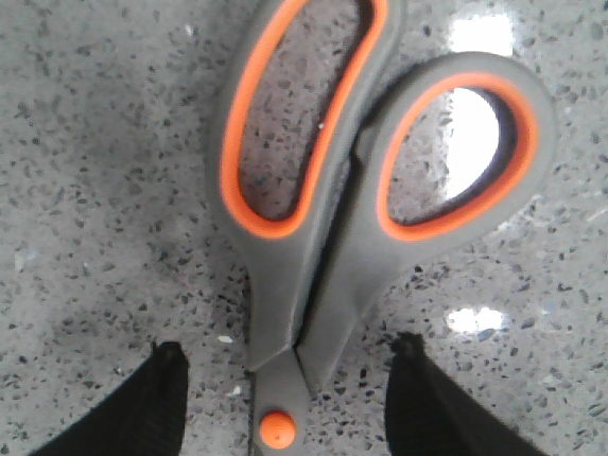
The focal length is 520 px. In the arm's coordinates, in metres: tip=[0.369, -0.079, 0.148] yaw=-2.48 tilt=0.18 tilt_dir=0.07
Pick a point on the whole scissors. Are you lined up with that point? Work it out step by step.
Whole scissors: pixel (296, 344)
Where the gripper would land: (299, 334)
Gap right in the picture ≈ 0.000 m
Gap up in the picture ≈ -0.004 m
Picture right, in the arm's axes = (cos(yaw), sin(yaw)) = (cos(-2.48), sin(-2.48)) = (-0.789, -0.614)
Picture up, in the arm's axes = (-sin(yaw), cos(yaw)) = (0.614, -0.789)
Move = gap right · picture right + gap up · picture up = 0.000 · (-0.789, -0.614) + (-0.004) · (0.614, -0.789) = (-0.002, 0.003) m
Goal = tip + move = (0.369, -0.079) + (-0.002, 0.003) = (0.367, -0.076) m
Length of the move = √((-0.002)² + 0.003²) = 0.004 m
Lined up (within 0.02 m)? 0.004 < 0.02, so yes
